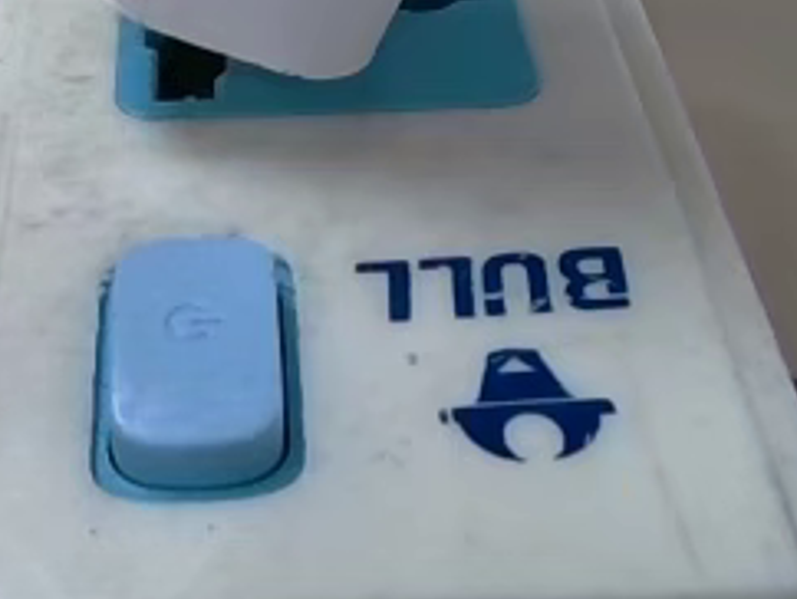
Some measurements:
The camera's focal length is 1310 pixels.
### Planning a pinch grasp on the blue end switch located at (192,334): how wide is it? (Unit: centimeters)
1

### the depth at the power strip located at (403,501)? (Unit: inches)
3

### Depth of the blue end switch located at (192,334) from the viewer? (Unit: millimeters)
78

